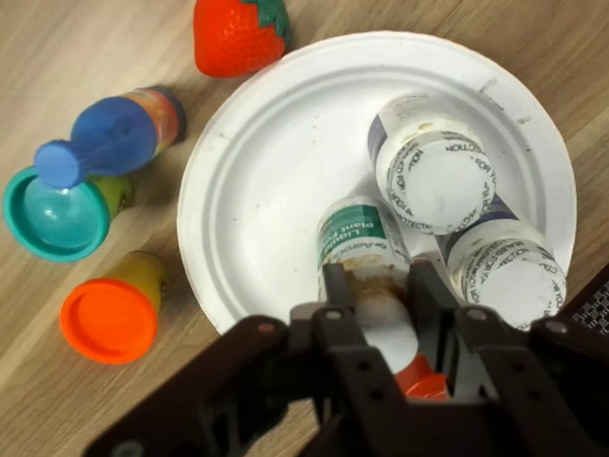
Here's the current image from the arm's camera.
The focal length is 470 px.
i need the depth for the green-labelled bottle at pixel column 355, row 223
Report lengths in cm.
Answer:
That's 20.2 cm.
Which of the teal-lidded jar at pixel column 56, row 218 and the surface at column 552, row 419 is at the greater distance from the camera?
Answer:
Farther: the teal-lidded jar at pixel column 56, row 218
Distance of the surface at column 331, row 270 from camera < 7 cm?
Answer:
No
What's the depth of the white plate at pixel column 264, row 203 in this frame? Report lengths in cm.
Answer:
Depth: 27.6 cm.
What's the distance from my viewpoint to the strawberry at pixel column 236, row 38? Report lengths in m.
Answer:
About 0.204 m.
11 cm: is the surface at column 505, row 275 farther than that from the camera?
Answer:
Yes
